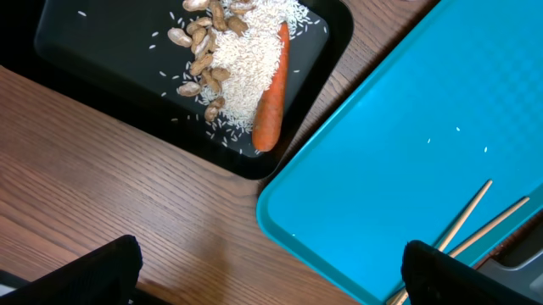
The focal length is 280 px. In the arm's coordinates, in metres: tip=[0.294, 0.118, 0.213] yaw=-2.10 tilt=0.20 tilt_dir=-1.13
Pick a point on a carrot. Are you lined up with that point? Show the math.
Carrot: pixel (268, 119)
Going straight down, the gripper lands at: (250, 129)
Error right in the picture ≈ 0.018 m
Error up in the picture ≈ 0.012 m
Picture right, in the arm's axes = (cos(yaw), sin(yaw)) = (cos(-2.10), sin(-2.10)) = (-0.505, -0.863)
Picture up, in the arm's axes = (-sin(yaw), cos(yaw)) = (0.863, -0.505)
Move = error right × picture right + error up × picture up = 0.018 × (-0.505, -0.863) + 0.012 × (0.863, -0.505) = (0.001, -0.022) m
Target = tip + move = (0.294, 0.118) + (0.001, -0.022) = (0.295, 0.096) m
Length of the move = √(0.001² + (-0.022)²) = 0.022 m
Lined up (within 0.02 m)? 0.022 ≥ 0.02, so no
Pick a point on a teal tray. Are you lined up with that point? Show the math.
Teal tray: pixel (434, 130)
Going straight down, the gripper lands at: (250, 129)
Error right in the picture ≈ 0.219 m
Error up in the picture ≈ -0.008 m
Picture right, in the arm's axes = (cos(yaw), sin(yaw)) = (cos(-2.10), sin(-2.10)) = (-0.505, -0.863)
Picture up, in the arm's axes = (-sin(yaw), cos(yaw)) = (0.863, -0.505)
Move = error right × picture right + error up × picture up = 0.219 × (-0.505, -0.863) + (-0.008) × (0.863, -0.505) = (-0.117, -0.185) m
Target = tip + move = (0.294, 0.118) + (-0.117, -0.185) = (0.177, -0.067) m
Length of the move = √((-0.117)² + (-0.185)²) = 0.219 m
Lined up (within 0.02 m)? 0.219 ≥ 0.02, so no
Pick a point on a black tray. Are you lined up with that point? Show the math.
Black tray: pixel (95, 45)
Going straight down, the gripper lands at: (250, 129)
Error right in the picture ≈ -0.147 m
Error up in the picture ≈ 0.082 m
Picture right, in the arm's axes = (cos(yaw), sin(yaw)) = (cos(-2.10), sin(-2.10)) = (-0.505, -0.863)
Picture up, in the arm's axes = (-sin(yaw), cos(yaw)) = (0.863, -0.505)
Move = error right × picture right + error up × picture up = -0.147 × (-0.505, -0.863) + 0.082 × (0.863, -0.505) = (0.145, 0.085) m
Target = tip + move = (0.294, 0.118) + (0.145, 0.085) = (0.439, 0.203) m
Length of the move = √(0.145² + 0.085²) = 0.168 m
Lined up (within 0.02 m)? 0.168 ≥ 0.02, so no
